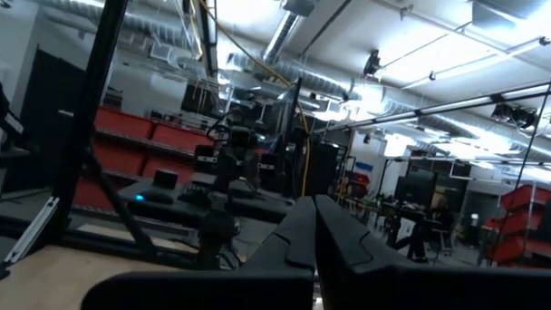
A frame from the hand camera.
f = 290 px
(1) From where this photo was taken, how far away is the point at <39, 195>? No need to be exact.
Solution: 140 in
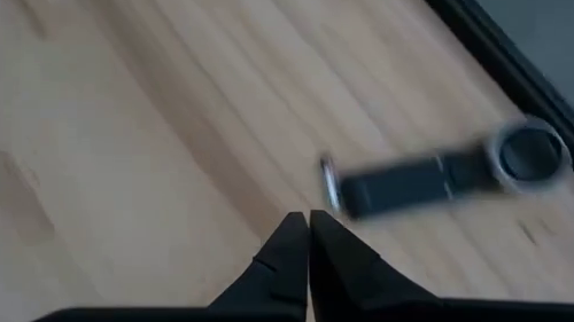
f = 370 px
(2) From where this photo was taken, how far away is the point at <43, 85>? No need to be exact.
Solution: 11 in
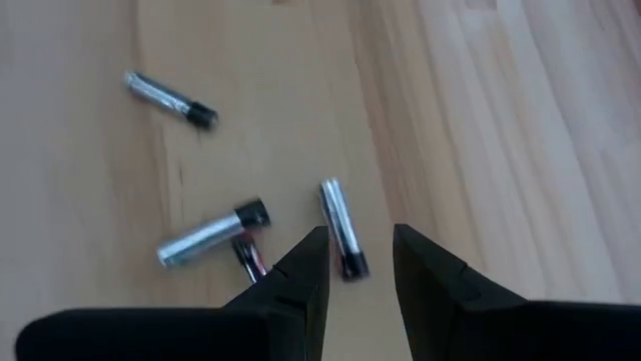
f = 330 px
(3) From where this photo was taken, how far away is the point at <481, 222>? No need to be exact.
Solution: 7 in
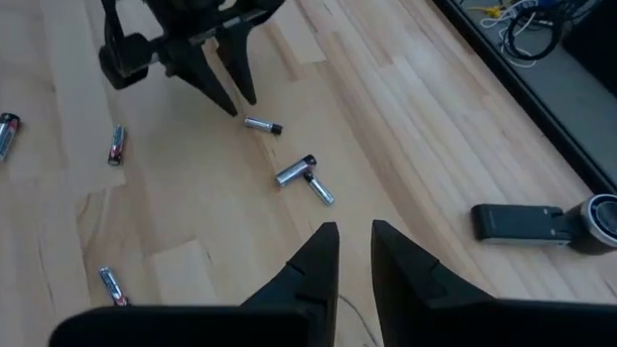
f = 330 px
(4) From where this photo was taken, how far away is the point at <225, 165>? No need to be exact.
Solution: 14 in
